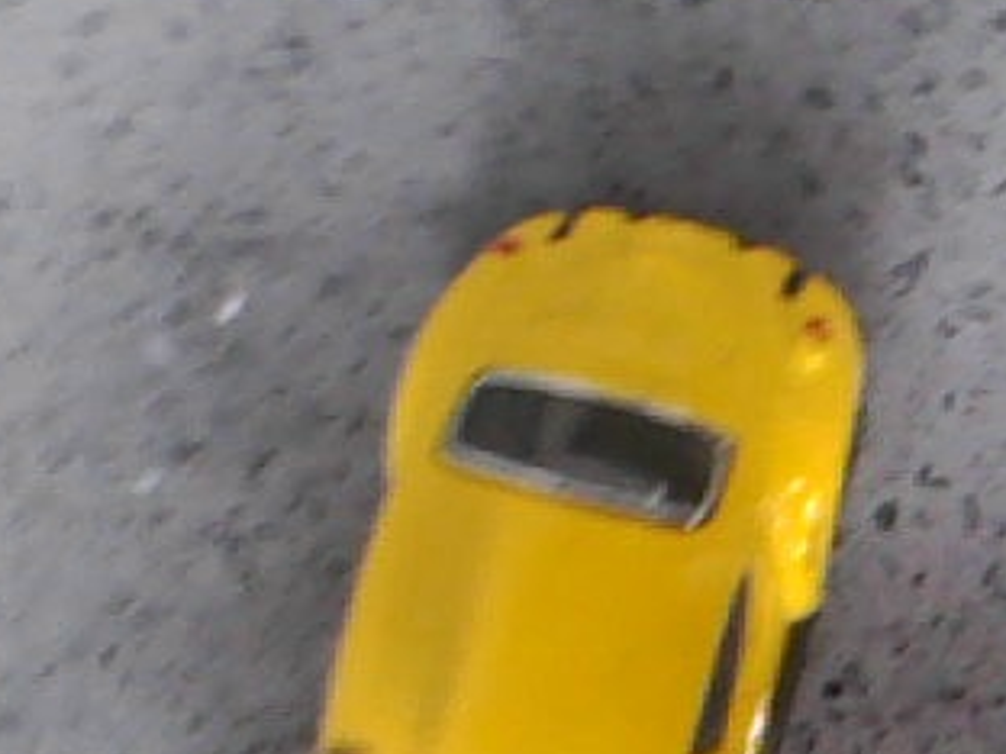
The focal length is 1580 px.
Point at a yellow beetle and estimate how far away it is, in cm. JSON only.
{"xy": [623, 420], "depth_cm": 14.3}
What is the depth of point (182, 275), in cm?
18.3
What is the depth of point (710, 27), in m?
0.166
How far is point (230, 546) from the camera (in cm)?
18.7
